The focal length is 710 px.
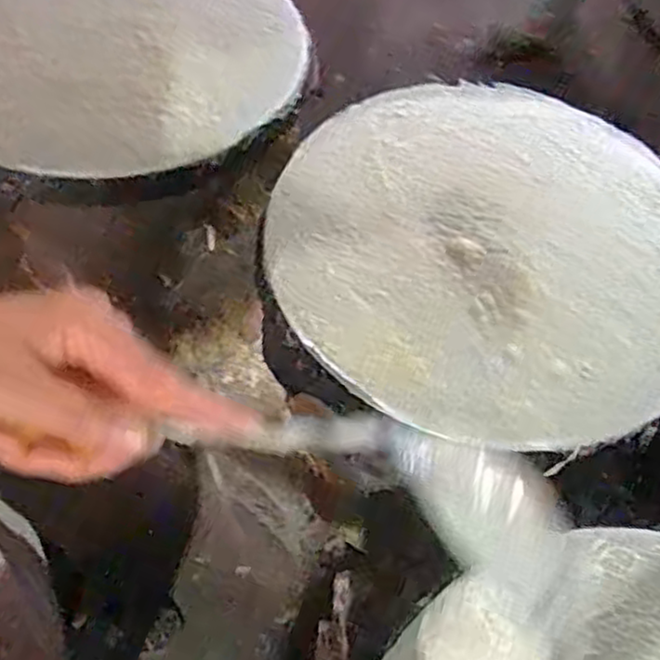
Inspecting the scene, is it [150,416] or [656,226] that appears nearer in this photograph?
[150,416]

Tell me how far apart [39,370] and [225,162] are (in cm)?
47.4

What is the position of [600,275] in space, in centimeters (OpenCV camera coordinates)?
(22.1, -4.5, 58.3)

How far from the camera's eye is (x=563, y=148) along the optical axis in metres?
0.67

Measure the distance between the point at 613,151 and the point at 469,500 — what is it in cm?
37.5

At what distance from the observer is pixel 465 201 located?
24.39 inches

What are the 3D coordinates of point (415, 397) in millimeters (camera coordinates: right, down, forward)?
(62, 49, 528)

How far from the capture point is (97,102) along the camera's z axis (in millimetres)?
686

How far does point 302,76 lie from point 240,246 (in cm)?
19.0

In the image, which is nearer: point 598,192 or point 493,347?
point 493,347

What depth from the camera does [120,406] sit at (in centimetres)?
29.3

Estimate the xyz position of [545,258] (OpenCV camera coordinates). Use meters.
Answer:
(0.177, -0.059, 0.588)

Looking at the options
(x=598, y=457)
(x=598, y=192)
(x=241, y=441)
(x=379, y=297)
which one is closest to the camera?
(x=241, y=441)

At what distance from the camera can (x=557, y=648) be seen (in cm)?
43.9

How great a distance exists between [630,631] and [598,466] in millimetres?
110

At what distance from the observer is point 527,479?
0.50 metres

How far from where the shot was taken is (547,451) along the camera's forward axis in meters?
0.51

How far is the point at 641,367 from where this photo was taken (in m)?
0.55

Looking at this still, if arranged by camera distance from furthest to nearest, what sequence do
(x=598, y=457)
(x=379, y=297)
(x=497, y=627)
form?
1. (x=379, y=297)
2. (x=598, y=457)
3. (x=497, y=627)

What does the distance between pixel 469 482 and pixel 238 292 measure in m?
0.39

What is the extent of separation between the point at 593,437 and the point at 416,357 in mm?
138

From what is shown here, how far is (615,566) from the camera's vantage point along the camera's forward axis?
0.47 meters

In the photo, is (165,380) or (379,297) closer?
(165,380)
